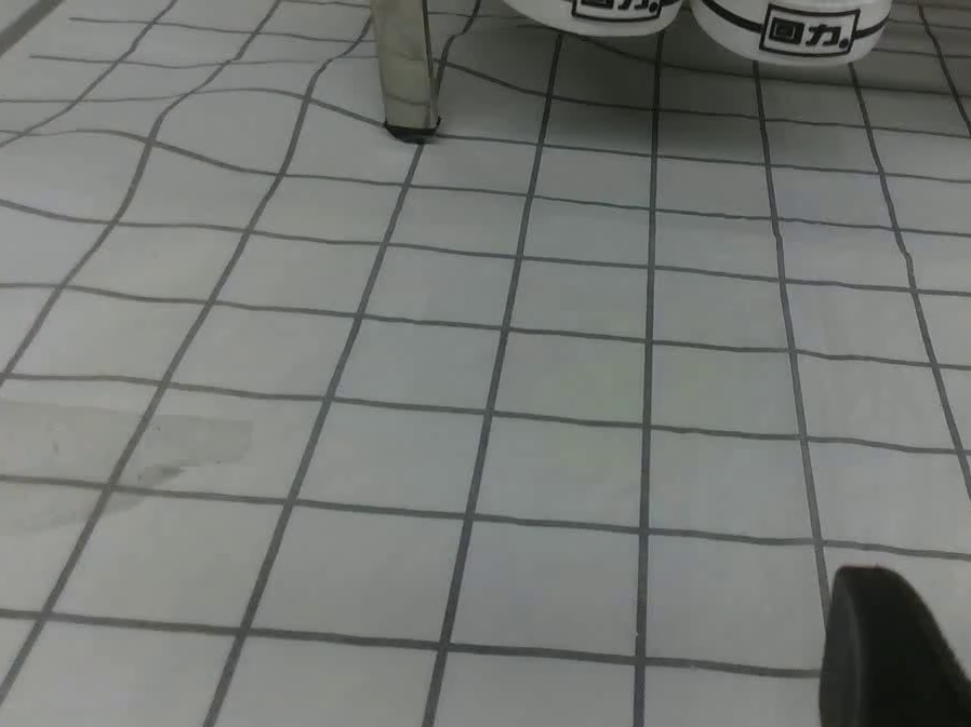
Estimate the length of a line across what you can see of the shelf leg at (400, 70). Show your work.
Physical size ≈ 2.2 cm
Edge pixels: (378, 73), (433, 66)
Size in pixels = sqrt((433 - 378)^2 + (73 - 66)^2) = 55 px
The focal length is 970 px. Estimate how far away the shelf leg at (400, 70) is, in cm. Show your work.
Distance = focal length * physical size / size in pixels = 970 * 2.2 / 55 = 38.8 cm
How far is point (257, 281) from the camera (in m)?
0.33
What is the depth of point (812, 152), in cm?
42.2
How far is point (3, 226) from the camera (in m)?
0.34
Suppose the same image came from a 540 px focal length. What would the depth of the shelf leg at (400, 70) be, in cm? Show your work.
Distance = focal length * physical size / size in pixels = 540 * 2.2 / 55 = 21.6 cm
